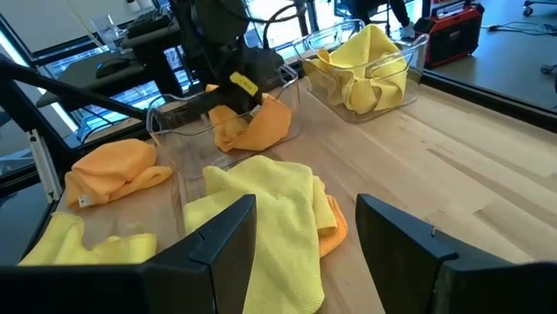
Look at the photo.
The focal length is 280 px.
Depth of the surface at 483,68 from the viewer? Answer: 225.7 centimeters
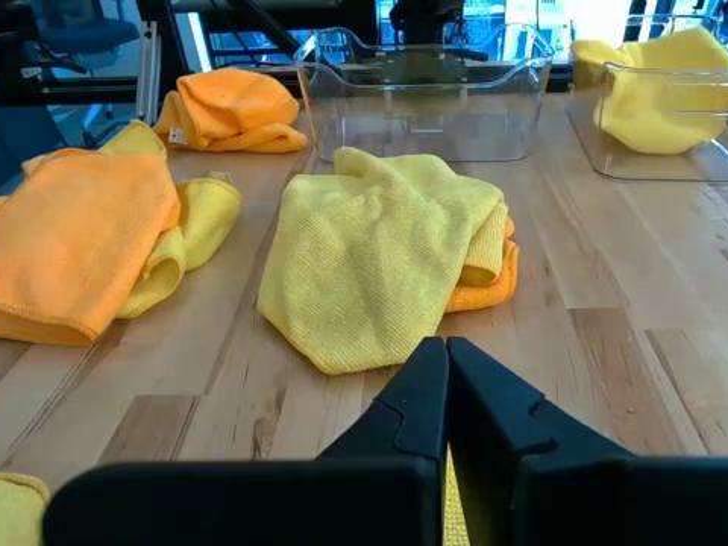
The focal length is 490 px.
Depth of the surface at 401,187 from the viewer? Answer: 35.0 centimeters
